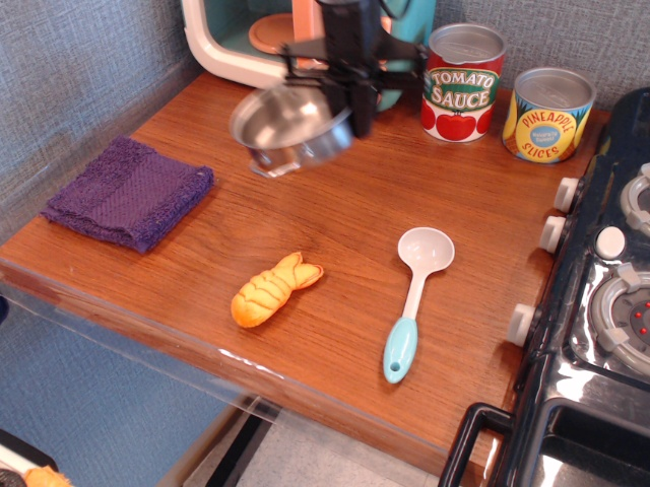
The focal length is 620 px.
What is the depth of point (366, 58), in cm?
40.4
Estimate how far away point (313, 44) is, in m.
0.424
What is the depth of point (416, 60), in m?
0.400
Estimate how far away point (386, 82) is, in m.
0.421
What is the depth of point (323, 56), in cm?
41.3
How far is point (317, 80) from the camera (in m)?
0.435
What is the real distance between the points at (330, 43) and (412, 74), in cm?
6.0
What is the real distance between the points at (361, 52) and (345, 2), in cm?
4.0
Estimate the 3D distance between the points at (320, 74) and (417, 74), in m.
0.068
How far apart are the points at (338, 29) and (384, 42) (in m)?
0.039
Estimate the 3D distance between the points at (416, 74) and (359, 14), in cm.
5.9
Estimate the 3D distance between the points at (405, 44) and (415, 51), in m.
0.011
